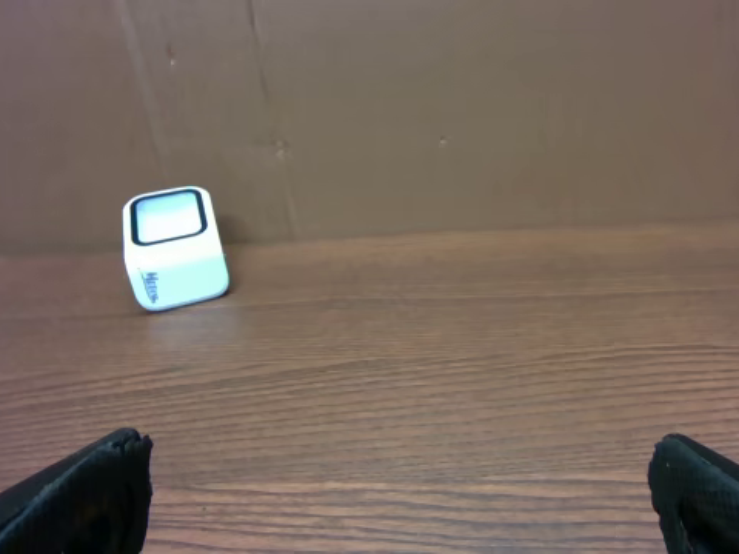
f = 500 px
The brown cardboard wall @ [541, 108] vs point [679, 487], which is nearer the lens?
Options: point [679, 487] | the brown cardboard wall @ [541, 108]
point [679, 487]
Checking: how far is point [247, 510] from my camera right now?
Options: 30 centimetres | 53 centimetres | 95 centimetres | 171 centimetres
30 centimetres
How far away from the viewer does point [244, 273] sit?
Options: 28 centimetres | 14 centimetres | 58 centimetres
58 centimetres
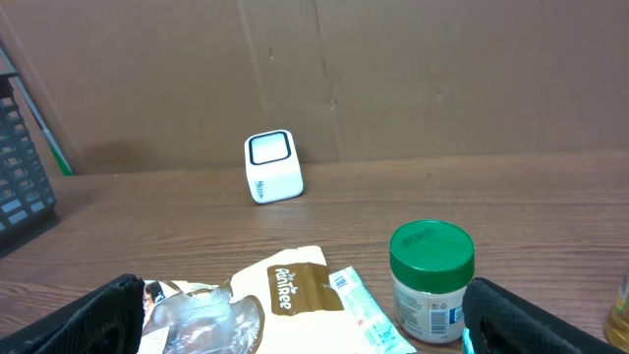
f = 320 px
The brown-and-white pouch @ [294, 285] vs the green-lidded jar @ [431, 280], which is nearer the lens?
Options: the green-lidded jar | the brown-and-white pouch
the green-lidded jar
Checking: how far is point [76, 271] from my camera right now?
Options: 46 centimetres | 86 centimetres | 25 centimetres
46 centimetres
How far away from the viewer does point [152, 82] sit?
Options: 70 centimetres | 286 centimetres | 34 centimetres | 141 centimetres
70 centimetres
